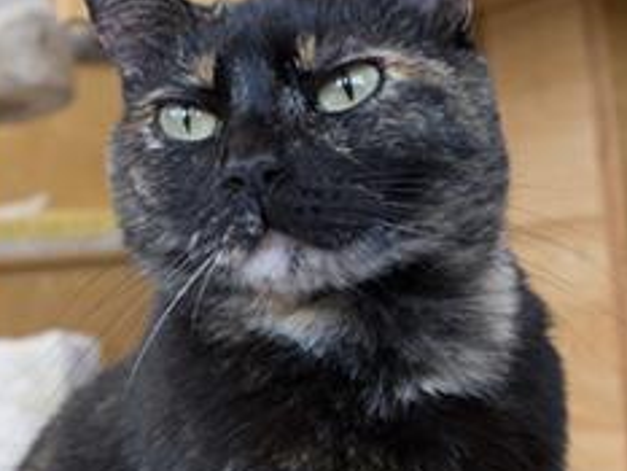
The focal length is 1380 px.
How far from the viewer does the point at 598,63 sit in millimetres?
1486

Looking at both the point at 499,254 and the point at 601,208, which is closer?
the point at 499,254

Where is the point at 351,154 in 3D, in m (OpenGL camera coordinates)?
(0.02, 0.04, -0.78)

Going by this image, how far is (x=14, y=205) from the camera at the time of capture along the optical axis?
3.59 m

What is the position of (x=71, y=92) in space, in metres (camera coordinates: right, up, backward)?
(-0.41, 0.24, -2.35)

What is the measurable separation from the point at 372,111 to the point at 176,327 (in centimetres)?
18

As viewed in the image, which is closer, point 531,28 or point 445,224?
point 445,224

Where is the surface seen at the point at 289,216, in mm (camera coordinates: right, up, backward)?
(-13, 10, -745)

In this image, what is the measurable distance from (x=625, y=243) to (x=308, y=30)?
0.75m

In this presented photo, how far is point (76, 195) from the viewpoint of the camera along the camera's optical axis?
3937 millimetres

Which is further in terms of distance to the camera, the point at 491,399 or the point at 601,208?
the point at 601,208

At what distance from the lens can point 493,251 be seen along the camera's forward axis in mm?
870

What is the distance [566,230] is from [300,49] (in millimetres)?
754

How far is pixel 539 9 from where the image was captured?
5.06 ft

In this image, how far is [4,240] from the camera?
3303mm

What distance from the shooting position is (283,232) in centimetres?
75

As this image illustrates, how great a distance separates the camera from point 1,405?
200cm

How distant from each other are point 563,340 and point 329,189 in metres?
0.81

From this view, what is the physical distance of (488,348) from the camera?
2.73 ft

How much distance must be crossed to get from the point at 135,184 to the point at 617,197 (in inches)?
29.5

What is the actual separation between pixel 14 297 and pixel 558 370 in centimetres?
261
